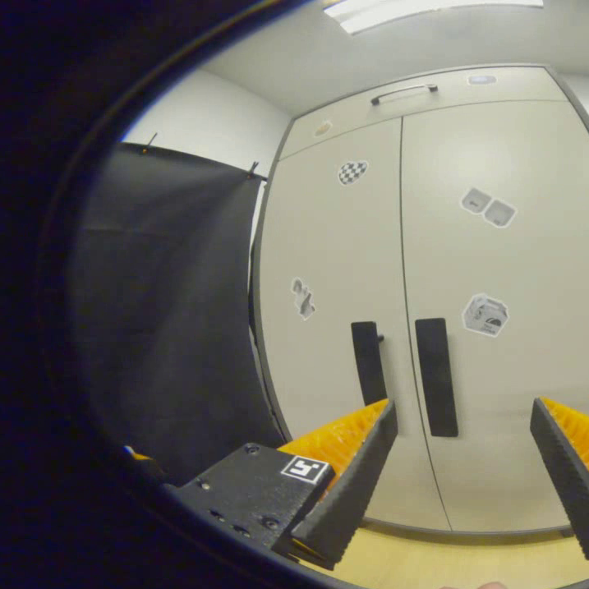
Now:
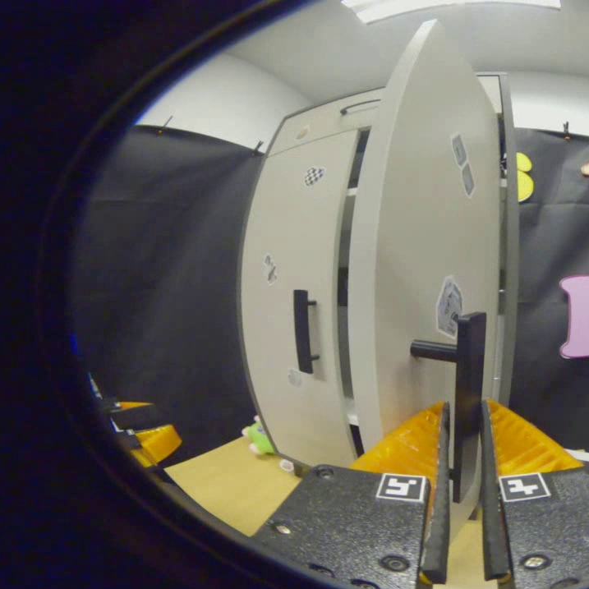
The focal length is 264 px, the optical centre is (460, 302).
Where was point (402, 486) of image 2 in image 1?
on the gripper
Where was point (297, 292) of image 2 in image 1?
[357, 326]
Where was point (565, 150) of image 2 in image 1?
hidden
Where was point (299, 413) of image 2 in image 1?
hidden
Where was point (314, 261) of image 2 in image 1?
[373, 279]
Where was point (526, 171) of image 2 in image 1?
hidden
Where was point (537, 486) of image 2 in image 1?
on the gripper
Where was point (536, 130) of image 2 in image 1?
hidden
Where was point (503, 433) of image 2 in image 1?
on the gripper
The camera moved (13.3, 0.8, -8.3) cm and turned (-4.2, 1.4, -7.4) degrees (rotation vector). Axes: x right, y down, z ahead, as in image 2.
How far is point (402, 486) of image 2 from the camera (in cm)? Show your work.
In image 1: it moves with the camera, so can't triangulate
Depth ≈ 5.8 cm
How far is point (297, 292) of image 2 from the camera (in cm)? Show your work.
In image 1: (357, 326)
Lens distortion: too large to triangulate
Depth ≈ 34.8 cm
